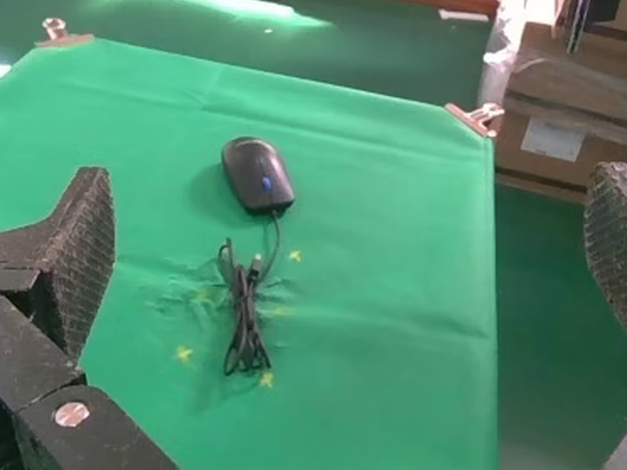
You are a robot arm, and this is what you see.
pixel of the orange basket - can't see any orange basket
